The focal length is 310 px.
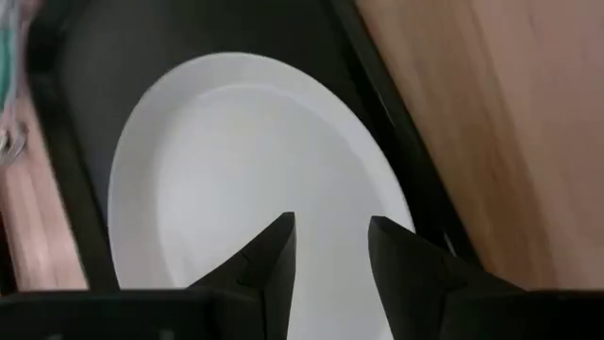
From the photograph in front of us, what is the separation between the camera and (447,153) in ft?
0.674

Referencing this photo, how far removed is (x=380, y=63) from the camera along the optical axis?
211mm

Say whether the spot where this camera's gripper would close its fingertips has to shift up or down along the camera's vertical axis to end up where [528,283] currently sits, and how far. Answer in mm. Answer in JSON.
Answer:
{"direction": "down", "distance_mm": 50}

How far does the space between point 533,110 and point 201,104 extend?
0.246m

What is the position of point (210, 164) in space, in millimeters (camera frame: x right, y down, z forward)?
(-87, -7, 282)

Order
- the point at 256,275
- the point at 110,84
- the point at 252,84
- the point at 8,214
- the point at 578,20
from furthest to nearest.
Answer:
the point at 8,214 → the point at 110,84 → the point at 252,84 → the point at 578,20 → the point at 256,275

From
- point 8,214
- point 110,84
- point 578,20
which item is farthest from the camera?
point 8,214

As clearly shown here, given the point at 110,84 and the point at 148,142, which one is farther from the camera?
the point at 110,84

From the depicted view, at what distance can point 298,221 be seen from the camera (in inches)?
9.75

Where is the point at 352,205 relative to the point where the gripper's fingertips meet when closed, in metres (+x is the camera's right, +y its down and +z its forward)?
(0.023, 0.004, 0.104)

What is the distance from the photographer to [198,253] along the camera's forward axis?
291 mm

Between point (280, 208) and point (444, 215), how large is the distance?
0.412ft

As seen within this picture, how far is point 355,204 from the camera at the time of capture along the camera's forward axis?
21.2 centimetres

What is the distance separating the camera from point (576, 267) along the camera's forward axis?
0.594ft

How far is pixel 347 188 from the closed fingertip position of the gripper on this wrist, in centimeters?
10.8

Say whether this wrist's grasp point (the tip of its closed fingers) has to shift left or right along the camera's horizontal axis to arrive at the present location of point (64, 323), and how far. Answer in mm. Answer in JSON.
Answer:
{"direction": "left", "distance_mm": 38}

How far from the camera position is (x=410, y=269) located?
0.072 m

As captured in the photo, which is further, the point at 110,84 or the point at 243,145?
the point at 110,84

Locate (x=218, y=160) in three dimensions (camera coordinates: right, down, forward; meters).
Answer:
(-0.079, -0.011, 0.280)

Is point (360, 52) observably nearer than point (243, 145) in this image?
Yes

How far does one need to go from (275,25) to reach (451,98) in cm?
15.1

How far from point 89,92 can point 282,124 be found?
0.283m

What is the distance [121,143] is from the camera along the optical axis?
283 millimetres

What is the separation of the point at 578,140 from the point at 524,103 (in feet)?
0.116

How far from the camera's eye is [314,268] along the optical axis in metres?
0.239

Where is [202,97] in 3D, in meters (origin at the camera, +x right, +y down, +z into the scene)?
(-0.089, -0.065, 0.265)

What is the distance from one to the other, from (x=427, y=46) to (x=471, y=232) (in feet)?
0.425
